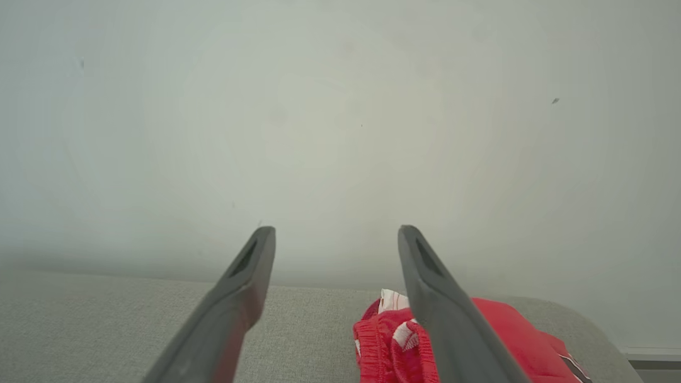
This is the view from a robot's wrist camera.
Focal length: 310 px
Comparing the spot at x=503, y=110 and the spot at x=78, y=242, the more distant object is the spot at x=78, y=242.
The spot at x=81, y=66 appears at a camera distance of 38.1 cm.
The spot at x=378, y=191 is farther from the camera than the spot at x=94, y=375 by 14.0 cm.
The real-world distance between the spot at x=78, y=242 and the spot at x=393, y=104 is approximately 61.2 cm.
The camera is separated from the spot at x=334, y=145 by 39.2 cm.
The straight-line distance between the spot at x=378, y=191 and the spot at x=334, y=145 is 8.7 cm.
